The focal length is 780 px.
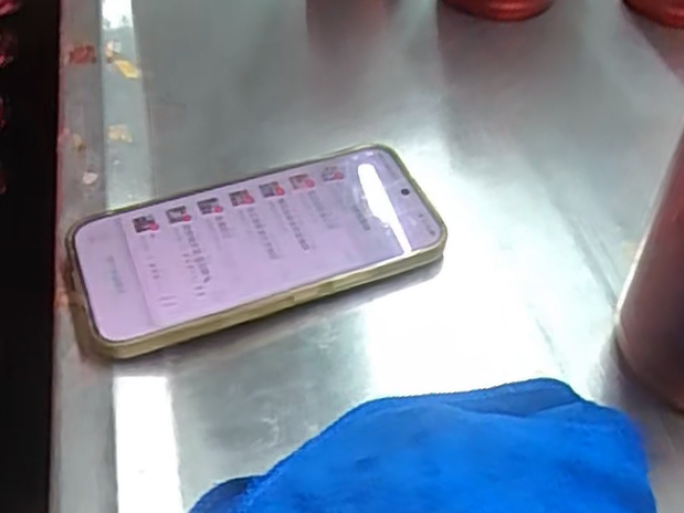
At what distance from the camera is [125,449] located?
0.292m

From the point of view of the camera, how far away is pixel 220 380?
0.319 metres

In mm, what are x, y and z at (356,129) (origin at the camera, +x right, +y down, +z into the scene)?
(8, -67, 414)

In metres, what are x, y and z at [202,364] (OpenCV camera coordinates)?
(-0.057, 0.044, 0.325)

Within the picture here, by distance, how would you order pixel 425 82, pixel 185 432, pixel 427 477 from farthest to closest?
pixel 425 82, pixel 185 432, pixel 427 477

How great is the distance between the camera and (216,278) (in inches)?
13.25

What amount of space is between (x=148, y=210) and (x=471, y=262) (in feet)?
0.487

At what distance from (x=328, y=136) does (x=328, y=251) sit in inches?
3.84

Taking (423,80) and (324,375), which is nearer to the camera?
(324,375)

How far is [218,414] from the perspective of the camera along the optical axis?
307 millimetres

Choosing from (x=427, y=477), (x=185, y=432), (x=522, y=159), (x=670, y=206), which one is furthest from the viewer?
(x=522, y=159)

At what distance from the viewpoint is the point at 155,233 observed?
35.3cm

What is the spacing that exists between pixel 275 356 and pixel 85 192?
0.131 metres

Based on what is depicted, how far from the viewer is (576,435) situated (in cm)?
24.8

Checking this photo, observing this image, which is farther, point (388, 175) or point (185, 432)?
point (388, 175)

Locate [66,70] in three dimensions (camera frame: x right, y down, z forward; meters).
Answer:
(-0.152, -0.103, 0.437)

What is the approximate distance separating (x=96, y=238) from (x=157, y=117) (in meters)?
0.103

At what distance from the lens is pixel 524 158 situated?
0.390 meters

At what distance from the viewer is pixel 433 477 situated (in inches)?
9.05

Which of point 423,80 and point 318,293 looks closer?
point 318,293

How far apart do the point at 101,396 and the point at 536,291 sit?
0.615ft

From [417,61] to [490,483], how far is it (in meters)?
0.290

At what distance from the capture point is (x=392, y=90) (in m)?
0.436
